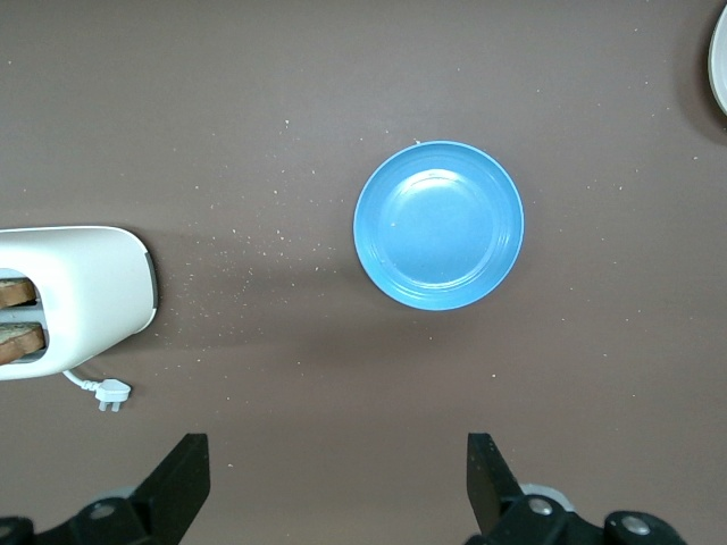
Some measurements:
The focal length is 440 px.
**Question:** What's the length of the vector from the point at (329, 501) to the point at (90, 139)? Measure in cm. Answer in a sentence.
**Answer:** The direct distance between the point at (329, 501) and the point at (90, 139) works out to 56.4 centimetres.

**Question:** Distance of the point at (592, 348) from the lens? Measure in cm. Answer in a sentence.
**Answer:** The range from the camera to the point at (592, 348) is 57.2 centimetres.

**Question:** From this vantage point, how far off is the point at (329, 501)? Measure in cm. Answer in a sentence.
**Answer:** Looking through the camera, the point at (329, 501) is about 61.9 centimetres away.

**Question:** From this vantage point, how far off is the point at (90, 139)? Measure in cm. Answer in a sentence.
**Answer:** Measured from the camera, the point at (90, 139) is 51.7 centimetres away.

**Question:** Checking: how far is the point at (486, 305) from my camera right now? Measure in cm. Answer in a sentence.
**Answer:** From the viewpoint of this photo, the point at (486, 305) is 56.0 centimetres away.

